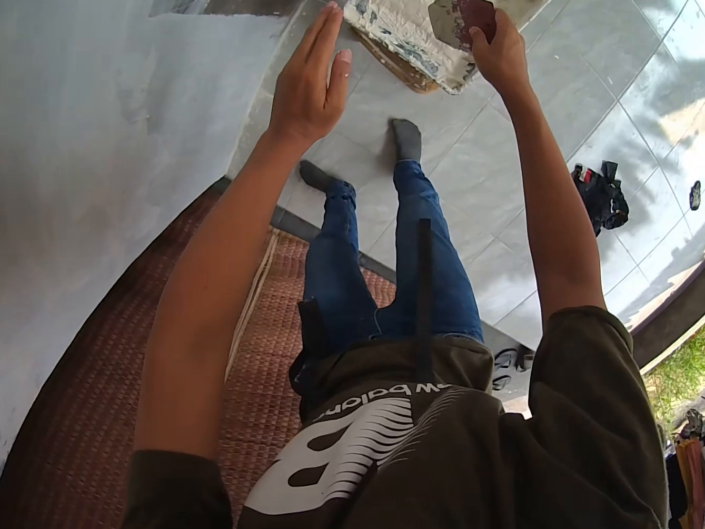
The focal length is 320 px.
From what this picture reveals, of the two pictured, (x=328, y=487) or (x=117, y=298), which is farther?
(x=117, y=298)

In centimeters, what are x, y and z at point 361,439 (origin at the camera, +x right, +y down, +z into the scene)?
(0.7, 15.9, 26.4)

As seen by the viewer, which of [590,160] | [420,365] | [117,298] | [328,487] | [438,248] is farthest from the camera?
[590,160]

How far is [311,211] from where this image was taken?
128.9 centimetres

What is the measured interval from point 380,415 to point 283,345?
81.2 centimetres

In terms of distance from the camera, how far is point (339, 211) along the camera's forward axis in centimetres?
106.3

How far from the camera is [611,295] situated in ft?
4.482

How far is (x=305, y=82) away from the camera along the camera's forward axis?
279mm

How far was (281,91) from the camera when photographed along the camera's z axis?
0.309 meters

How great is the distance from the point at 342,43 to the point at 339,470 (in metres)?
1.120

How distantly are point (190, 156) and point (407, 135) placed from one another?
2.361ft

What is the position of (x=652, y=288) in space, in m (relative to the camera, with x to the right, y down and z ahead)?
(1.765, 0.150, 1.282)

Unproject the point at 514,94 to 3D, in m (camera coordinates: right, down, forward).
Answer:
(0.185, -0.195, 0.300)

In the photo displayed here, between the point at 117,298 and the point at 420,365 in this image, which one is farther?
the point at 117,298

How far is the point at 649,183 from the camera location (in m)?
1.028

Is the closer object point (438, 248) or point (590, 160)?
point (438, 248)

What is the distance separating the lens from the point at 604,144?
975mm

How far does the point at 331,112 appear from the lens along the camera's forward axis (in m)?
0.302

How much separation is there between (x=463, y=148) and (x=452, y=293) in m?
0.751

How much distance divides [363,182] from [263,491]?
3.890 ft

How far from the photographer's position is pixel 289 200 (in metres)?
1.302

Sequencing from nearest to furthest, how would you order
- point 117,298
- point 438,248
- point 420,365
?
point 420,365
point 438,248
point 117,298

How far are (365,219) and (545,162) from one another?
1070mm
